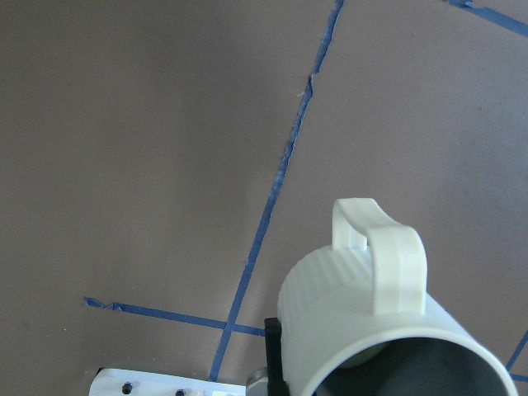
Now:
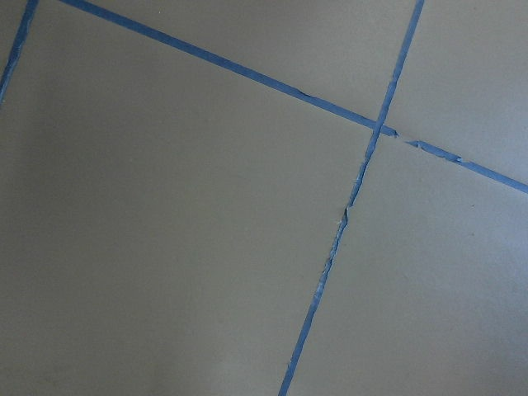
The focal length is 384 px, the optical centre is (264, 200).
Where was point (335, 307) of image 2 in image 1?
[299, 199]
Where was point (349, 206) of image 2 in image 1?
[314, 72]
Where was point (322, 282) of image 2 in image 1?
[281, 170]
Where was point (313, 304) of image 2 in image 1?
[272, 196]
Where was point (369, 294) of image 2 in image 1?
[341, 184]
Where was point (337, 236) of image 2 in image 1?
[299, 112]
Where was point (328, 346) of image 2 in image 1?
[292, 244]
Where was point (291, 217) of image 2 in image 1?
[238, 88]
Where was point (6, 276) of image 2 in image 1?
out of view
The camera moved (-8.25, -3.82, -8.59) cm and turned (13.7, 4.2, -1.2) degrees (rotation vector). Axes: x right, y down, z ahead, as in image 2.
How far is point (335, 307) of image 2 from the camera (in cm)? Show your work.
Same point in image 1: (299, 199)
Lens distortion: small
With the camera's turn undone = (299, 199) rotated by (-13.7, -4.2, 1.2) degrees = (270, 293)
Shift in x = 270 - 335 = -65 px
Pixels from centre = 270 - 264 = 6 px
Depth = (focal length * move right - pixels from centre * move ahead) / shift = (384 * (-8.25) - 6 * (-8.59)) / (-65) = (-3168 - (-51.54)) / (-65) = -3116.46 / (-65) = 47.9 cm
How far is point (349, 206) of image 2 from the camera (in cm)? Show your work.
Same point in image 1: (314, 72)
Lens distortion: small
With the camera's turn undone = (314, 72) rotated by (-13.7, -4.2, 1.2) degrees = (285, 169)
Shift in x = 285 - 349 = -64 px
Pixels from centre = 285 - 264 = 21 px
Depth = (focal length * move right - pixels from centre * move ahead) / shift = (384 * (-8.25) - 21 * (-8.59)) / (-64) = (-3168 - (-180.39)) / (-64) = -2987.61 / (-64) = 46.7 cm
